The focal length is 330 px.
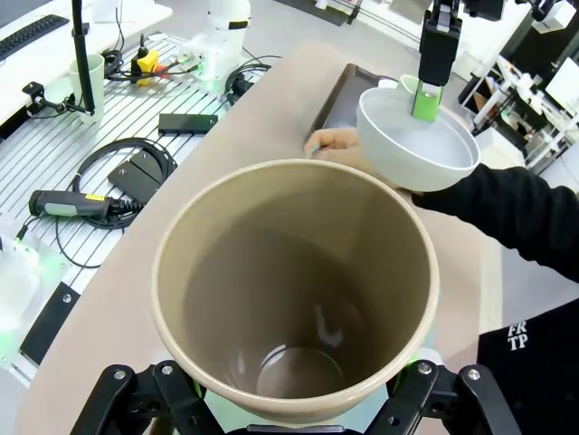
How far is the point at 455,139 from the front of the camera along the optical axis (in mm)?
272

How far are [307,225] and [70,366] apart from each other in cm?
36.0

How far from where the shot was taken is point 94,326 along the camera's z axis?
0.340m

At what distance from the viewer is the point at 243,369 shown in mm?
156

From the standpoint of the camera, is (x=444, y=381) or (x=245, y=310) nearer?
(x=444, y=381)

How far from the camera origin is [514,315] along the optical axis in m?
1.761

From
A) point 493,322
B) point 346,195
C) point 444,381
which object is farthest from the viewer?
point 493,322

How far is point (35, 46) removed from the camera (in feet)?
2.243

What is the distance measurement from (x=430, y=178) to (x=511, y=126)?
9.240 ft

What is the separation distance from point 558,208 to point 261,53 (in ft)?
8.253

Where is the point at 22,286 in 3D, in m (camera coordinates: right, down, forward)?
(-0.440, 0.098, 0.395)

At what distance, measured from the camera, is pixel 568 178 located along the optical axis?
7.069 feet

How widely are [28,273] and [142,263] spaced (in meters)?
0.245

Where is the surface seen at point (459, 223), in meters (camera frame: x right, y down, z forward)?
(0.352, -0.006, 0.638)

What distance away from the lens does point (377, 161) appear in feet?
0.825

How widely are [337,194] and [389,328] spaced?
0.188ft

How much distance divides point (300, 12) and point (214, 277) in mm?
3845

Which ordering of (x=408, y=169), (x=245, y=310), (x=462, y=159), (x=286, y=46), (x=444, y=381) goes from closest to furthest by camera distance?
(x=444, y=381) < (x=245, y=310) < (x=408, y=169) < (x=462, y=159) < (x=286, y=46)

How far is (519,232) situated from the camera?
37.7 cm

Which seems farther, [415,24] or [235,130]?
[415,24]

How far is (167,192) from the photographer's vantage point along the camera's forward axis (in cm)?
47.4

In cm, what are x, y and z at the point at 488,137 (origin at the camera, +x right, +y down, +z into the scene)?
(162.8, -74.0, 234.0)

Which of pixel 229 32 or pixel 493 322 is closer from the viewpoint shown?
pixel 229 32
